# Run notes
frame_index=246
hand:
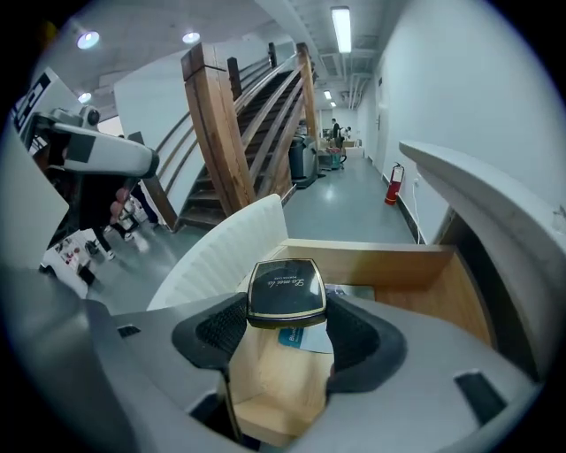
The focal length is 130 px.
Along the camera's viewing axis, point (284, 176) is 152 centimetres out.
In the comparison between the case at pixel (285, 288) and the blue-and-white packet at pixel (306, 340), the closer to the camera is the case.
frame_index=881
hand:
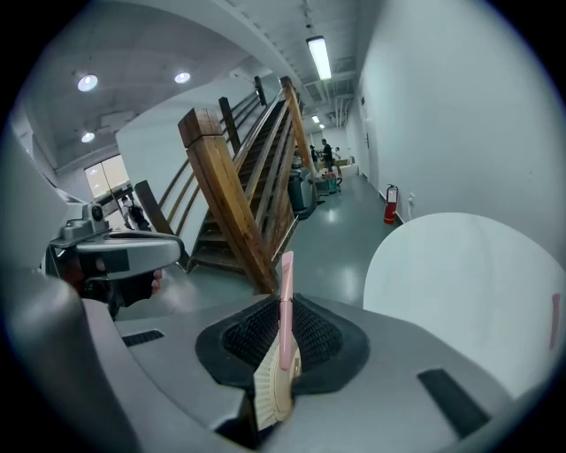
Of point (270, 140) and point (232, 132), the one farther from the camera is point (232, 132).
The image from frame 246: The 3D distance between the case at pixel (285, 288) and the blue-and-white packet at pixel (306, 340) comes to 15 centimetres.
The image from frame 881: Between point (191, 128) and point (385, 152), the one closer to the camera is point (191, 128).
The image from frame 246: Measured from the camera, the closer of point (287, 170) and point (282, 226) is point (282, 226).
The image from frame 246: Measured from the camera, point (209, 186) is 163 centimetres away.
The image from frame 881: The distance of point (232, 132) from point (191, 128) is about 267 centimetres.
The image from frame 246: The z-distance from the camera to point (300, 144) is 160 centimetres.
